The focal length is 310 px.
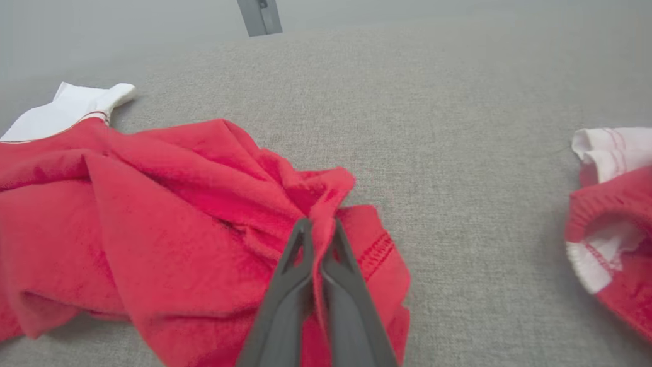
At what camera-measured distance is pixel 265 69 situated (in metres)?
0.29

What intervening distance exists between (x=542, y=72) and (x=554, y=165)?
100 mm

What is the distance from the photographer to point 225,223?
0.429 feet

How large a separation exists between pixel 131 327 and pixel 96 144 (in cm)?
11.5

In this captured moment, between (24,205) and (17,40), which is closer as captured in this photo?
(24,205)

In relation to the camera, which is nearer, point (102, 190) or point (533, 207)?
point (102, 190)

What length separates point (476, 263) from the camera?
0.14 meters

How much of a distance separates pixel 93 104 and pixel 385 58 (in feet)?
0.86

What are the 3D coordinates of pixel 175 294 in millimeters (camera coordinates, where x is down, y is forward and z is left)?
(40, 106, 54)

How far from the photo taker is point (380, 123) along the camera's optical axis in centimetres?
21.1

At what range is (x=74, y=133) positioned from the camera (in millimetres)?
211

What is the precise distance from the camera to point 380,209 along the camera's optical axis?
0.17 meters

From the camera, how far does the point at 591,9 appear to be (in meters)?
0.30

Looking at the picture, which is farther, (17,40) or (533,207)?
(17,40)

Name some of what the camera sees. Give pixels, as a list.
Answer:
- stitched hem (376, 249)

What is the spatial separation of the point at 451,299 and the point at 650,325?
6.8 cm

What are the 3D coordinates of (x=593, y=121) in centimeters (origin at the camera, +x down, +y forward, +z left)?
(-3.7, 19.1, -16.1)

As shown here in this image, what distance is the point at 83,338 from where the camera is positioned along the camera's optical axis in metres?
0.14
